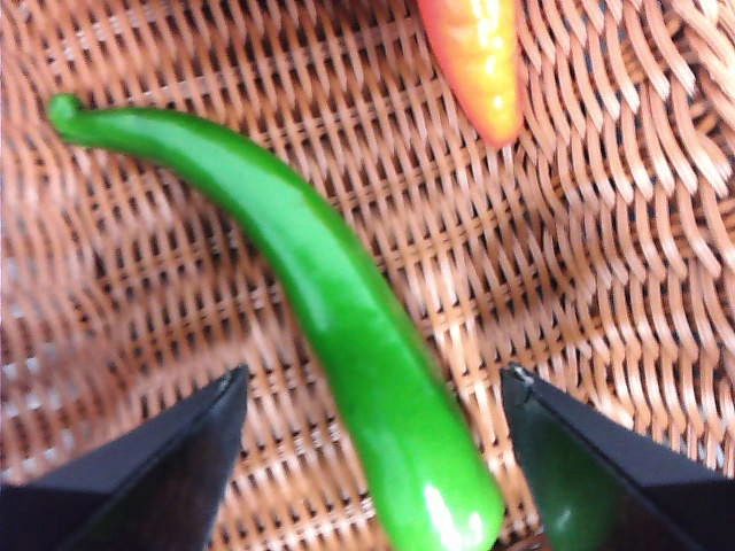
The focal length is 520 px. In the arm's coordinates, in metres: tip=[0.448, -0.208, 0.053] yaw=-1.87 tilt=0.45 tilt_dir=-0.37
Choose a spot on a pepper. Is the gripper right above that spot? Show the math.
Pepper: at (346, 311)
Spot straight below the gripper: (375, 381)
Gap right in the image ~ -0.008 m
Gap up in the image ~ 0.019 m
Image right, in the arm's axes = (cos(yaw), sin(yaw)) = (cos(-1.87), sin(-1.87)) = (-0.295, -0.956)
Image up, in the arm's axes = (-sin(yaw), cos(yaw)) = (0.956, -0.295)
Move = gap right * image right + gap up * image up = -0.008 * (-0.295, -0.956) + 0.019 * (0.956, -0.295) = (0.021, 0.002) m
Goal = tip + move = (0.448, -0.208) + (0.021, 0.002) = (0.469, -0.206) m
Length of the move = sqrt(0.021**2 + 0.002**2) = 0.021 m
Lined up (within 0.02 m)? 0.021 >= 0.02, so no
